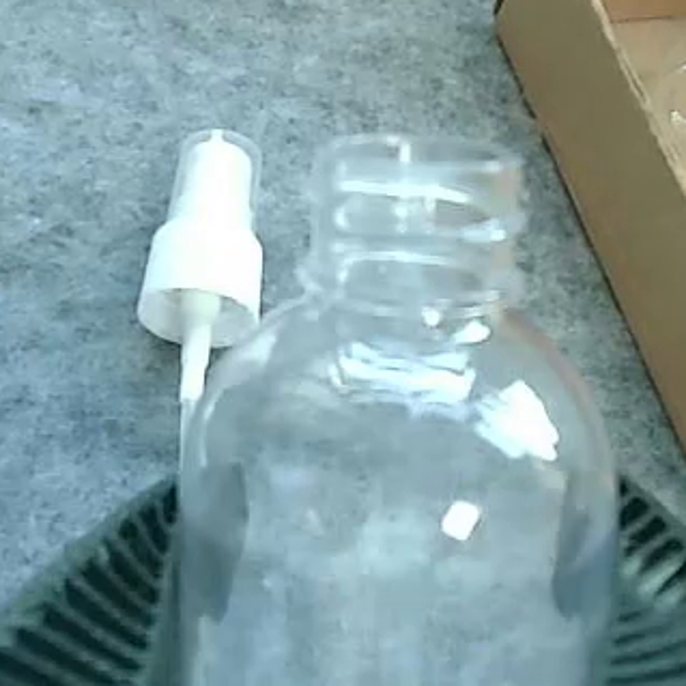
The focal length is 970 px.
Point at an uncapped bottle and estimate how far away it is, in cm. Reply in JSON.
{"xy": [394, 495], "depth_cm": 10.7}
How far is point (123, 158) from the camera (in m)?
0.212
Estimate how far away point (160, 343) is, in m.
0.190
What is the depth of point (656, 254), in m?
0.195
